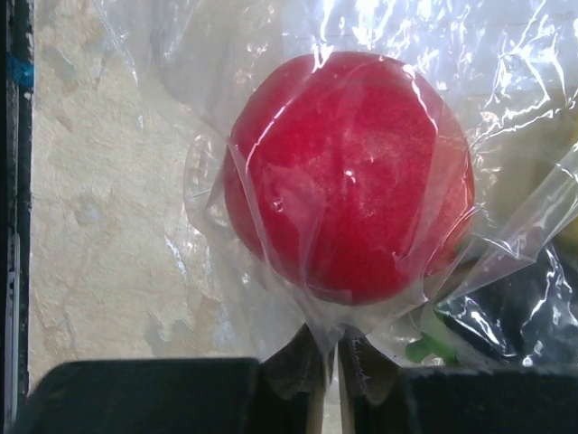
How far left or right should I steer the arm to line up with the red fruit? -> right: 0.6cm
